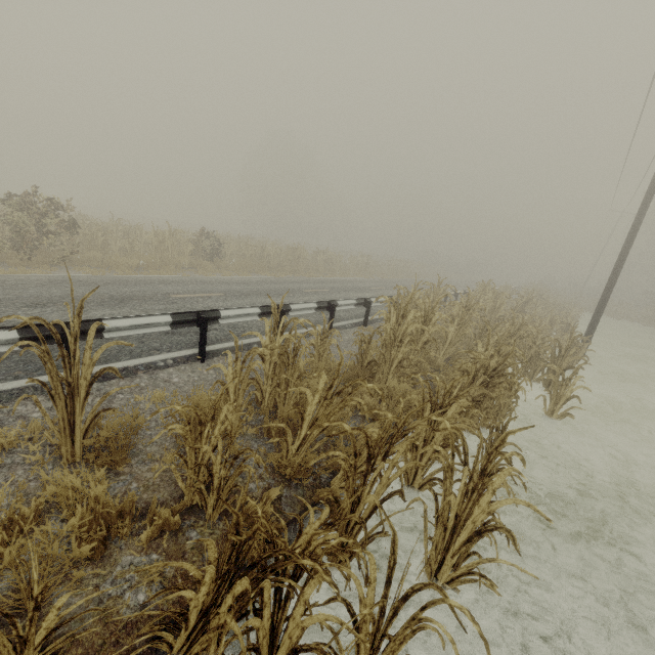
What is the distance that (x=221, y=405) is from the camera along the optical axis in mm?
4133

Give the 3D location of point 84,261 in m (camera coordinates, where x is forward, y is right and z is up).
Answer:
(13.20, -9.79, 2.66)

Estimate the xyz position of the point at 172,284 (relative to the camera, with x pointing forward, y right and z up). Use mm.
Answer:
(11180, -5293, 1485)

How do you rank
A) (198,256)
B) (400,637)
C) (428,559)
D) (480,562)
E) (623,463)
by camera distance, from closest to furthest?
(400,637), (480,562), (428,559), (623,463), (198,256)

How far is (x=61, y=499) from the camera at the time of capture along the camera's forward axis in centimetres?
261

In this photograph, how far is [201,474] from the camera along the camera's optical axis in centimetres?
306

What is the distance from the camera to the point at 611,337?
2383 centimetres

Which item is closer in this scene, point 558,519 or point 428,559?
point 428,559

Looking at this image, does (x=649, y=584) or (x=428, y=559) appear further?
(x=649, y=584)

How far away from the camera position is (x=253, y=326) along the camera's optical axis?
827 centimetres

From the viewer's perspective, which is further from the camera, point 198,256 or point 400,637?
point 198,256

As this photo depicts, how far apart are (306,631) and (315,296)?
11.4 metres

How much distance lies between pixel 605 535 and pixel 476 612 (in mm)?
2695

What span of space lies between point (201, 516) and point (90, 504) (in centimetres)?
94

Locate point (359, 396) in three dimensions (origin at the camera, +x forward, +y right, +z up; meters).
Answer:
(5.46, 0.54, -1.15)

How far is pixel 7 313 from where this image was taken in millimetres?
6191

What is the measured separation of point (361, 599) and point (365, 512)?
0.87 meters

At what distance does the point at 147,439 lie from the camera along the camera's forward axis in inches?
155

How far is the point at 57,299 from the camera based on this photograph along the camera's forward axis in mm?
7465

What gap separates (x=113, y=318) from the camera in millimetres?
4988

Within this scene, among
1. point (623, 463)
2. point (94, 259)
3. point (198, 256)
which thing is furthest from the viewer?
point (198, 256)
